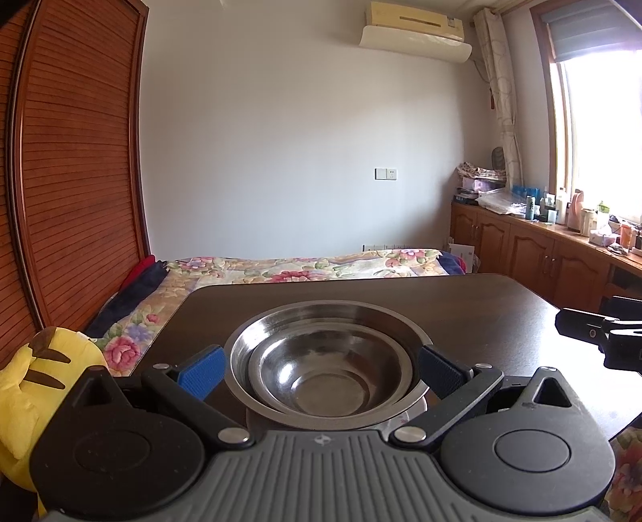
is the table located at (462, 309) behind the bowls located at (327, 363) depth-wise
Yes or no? yes
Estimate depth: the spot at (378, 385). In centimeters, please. Maybe 25.1 cm.
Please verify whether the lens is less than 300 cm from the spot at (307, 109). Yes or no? yes
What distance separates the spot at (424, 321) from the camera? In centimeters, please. It's 43.2 cm away.
